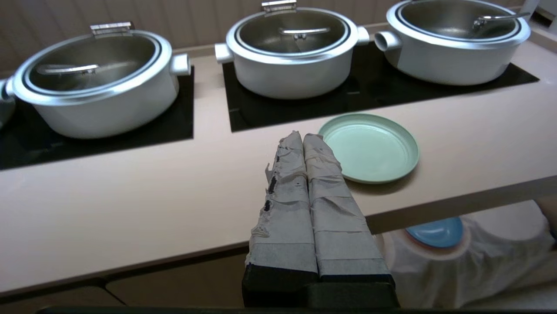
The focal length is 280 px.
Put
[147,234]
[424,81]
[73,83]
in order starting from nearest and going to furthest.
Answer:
[147,234]
[73,83]
[424,81]

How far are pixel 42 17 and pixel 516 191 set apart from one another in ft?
4.049

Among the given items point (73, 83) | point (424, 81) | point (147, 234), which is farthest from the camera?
point (424, 81)

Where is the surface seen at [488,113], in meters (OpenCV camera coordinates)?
(0.481, -0.109, 0.642)

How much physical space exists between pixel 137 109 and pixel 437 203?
627mm

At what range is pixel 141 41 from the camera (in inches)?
28.55

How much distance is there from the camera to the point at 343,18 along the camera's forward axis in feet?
2.518

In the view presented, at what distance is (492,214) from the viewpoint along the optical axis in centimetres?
92.0

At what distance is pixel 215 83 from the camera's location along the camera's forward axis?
0.778 m

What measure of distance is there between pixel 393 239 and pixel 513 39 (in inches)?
23.54

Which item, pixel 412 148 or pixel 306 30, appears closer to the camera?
pixel 412 148

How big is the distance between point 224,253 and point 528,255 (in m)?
0.989

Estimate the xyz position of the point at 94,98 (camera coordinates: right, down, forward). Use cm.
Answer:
(-36.4, -12.2, 55.5)

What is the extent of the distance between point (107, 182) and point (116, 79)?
0.326 metres

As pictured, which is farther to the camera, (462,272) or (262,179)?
(462,272)

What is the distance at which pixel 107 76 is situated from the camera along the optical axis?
74.0 centimetres

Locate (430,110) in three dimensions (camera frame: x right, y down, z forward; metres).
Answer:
(0.354, -0.117, 0.659)

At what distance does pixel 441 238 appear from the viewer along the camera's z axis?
2.838ft

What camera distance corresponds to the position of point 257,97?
2.384 feet

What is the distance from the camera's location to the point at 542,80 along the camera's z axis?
73.0 centimetres

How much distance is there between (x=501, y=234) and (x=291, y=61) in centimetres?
84.9

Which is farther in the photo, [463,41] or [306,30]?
[306,30]

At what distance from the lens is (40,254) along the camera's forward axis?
0.448 m
